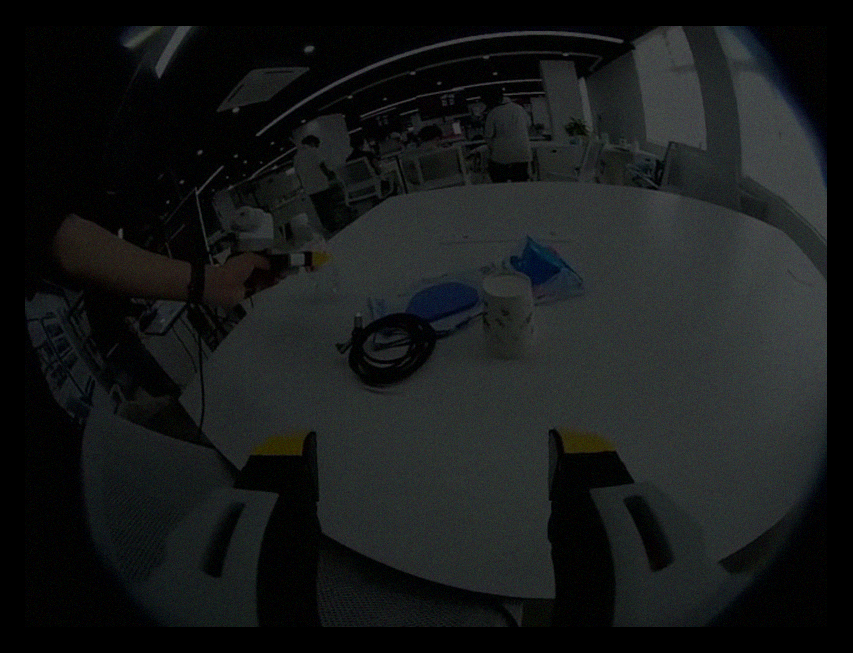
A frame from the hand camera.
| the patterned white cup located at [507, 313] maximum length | 10 cm. |
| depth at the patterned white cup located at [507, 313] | 26 cm. |
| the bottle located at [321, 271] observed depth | 48 cm. |
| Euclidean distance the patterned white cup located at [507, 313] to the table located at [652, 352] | 19 cm. |
